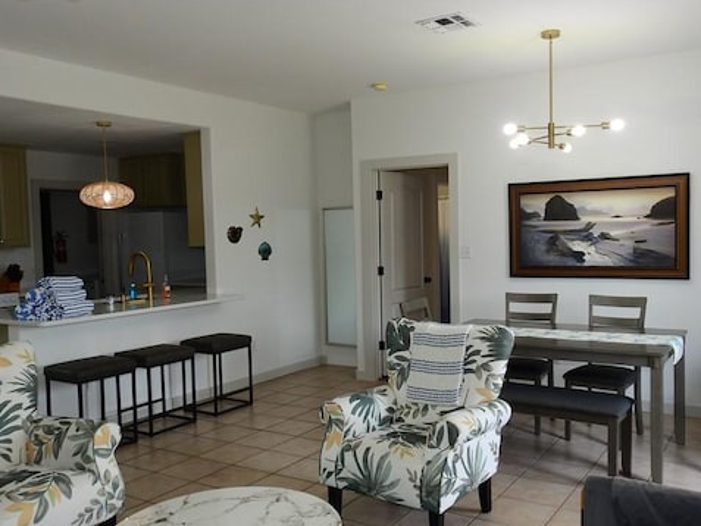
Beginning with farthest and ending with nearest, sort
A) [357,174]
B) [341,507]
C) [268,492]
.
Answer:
[357,174]
[341,507]
[268,492]

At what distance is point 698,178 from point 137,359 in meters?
4.22

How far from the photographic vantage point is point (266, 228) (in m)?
6.43

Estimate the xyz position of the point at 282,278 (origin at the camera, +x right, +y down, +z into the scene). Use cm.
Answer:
(-68, 16, 665)

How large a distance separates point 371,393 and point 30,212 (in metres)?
5.23

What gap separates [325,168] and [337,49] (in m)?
2.57

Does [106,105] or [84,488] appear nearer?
[84,488]

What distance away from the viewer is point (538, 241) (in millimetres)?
5270

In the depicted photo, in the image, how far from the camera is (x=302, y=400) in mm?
5674

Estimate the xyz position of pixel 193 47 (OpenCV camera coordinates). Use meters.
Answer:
(-1.02, -1.40, 4.34)

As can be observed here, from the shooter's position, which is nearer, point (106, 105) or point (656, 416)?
point (656, 416)

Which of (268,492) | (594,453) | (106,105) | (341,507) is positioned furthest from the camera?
(106,105)

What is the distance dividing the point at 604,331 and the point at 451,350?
4.68ft

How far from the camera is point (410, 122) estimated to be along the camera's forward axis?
19.2 feet

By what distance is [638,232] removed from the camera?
15.9 feet

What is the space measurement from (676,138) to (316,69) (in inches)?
106

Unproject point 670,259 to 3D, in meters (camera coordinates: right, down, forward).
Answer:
(2.34, -0.03, 4.72)

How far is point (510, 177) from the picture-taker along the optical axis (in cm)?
538

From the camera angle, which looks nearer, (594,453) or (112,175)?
(594,453)

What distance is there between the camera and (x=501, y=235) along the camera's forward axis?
17.9 feet

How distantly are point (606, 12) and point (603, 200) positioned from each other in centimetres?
162

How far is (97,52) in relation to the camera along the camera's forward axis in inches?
174

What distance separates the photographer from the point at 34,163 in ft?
23.6
